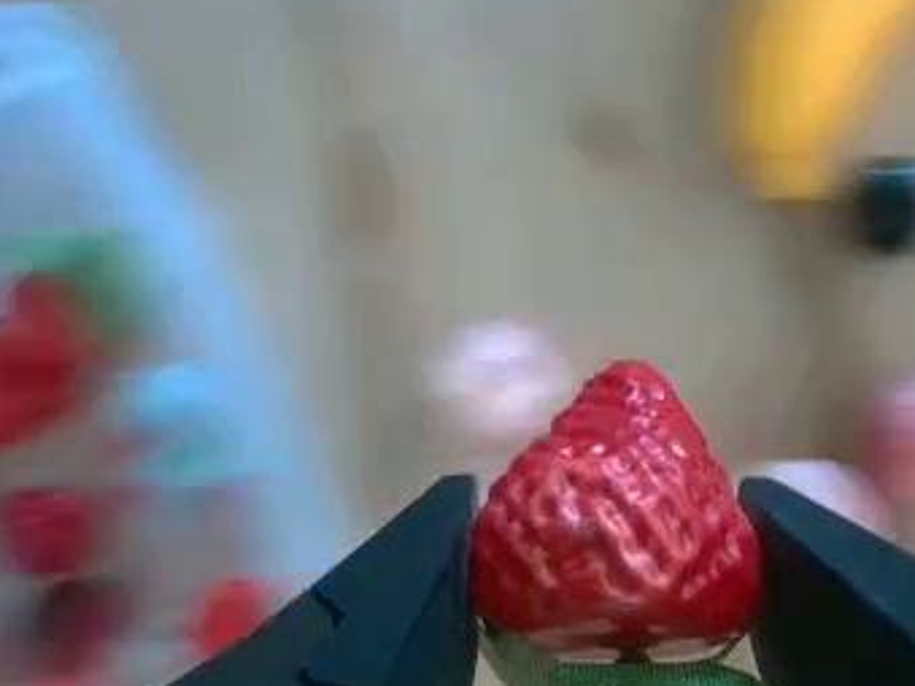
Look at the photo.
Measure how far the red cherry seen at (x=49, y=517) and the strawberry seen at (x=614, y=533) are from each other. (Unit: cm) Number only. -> 19.3
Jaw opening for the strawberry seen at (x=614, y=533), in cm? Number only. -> 2.7
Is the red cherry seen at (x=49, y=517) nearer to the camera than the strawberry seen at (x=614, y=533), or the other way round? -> strawberry
